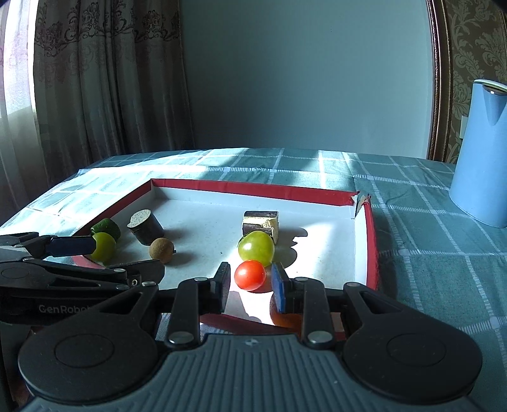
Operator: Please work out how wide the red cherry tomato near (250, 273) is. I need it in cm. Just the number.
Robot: 2.7
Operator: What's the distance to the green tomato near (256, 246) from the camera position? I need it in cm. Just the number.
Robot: 20.9
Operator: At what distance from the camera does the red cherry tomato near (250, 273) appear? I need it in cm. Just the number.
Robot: 19.1
